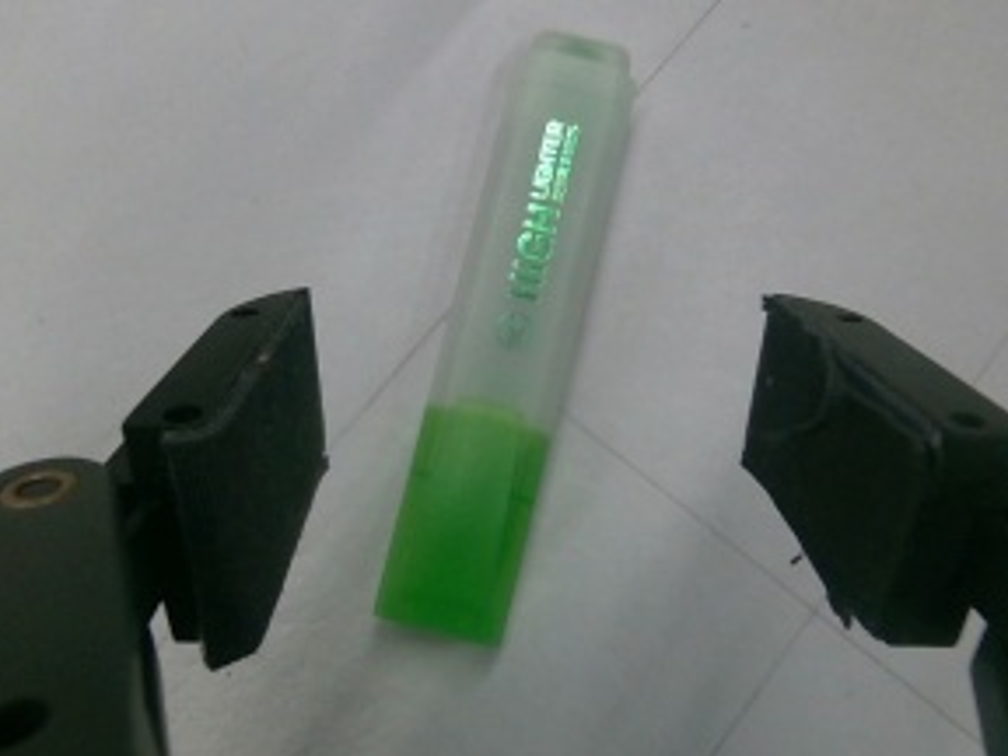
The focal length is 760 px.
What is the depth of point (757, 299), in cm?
15.5
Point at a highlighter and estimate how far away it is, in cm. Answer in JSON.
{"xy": [505, 400], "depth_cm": 14.1}
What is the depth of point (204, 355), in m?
0.091
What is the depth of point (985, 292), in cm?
15.5
